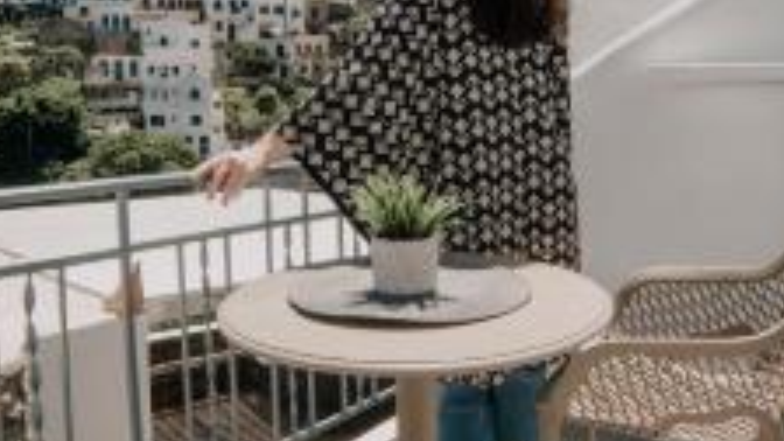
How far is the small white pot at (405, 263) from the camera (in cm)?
177.1
